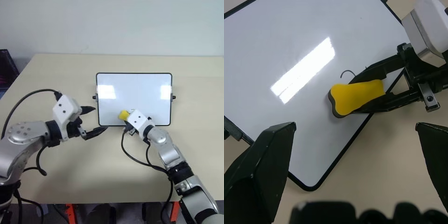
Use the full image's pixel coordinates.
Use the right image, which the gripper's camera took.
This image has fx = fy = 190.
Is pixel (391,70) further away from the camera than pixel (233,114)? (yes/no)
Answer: Yes
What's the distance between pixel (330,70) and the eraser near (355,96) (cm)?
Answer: 4.6
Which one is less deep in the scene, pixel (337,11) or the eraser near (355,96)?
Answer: eraser near (355,96)
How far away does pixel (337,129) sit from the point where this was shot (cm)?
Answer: 21.1
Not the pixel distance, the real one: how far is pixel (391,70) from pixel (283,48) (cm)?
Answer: 12.3
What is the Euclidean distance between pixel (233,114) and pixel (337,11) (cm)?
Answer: 17.7
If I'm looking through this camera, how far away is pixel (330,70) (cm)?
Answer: 21.8
